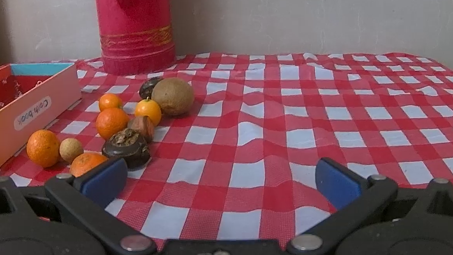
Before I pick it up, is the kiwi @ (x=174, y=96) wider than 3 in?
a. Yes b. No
b
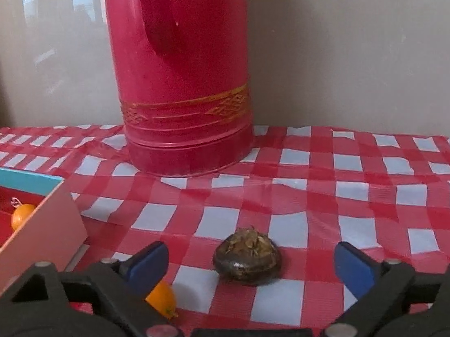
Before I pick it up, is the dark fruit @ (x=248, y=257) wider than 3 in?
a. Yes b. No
b
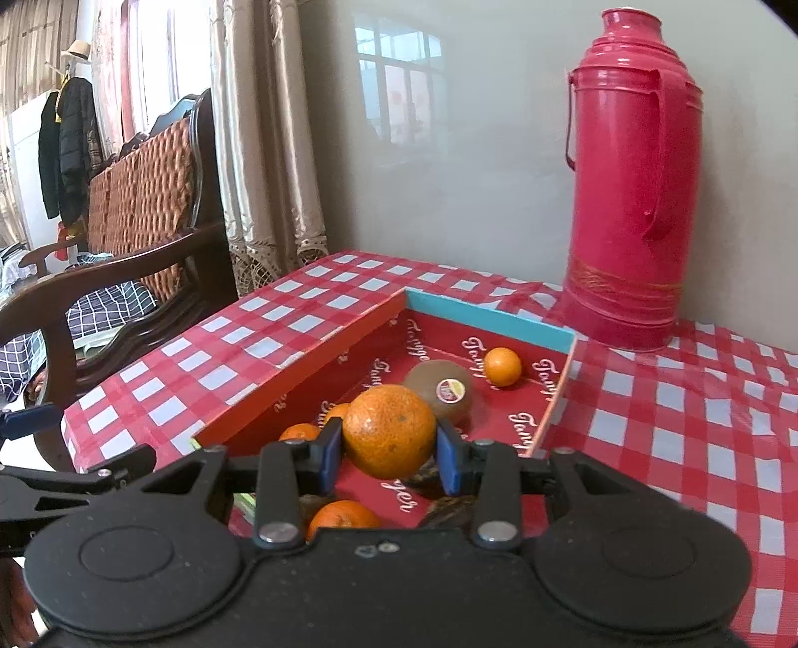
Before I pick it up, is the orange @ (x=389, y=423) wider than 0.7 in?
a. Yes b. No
a
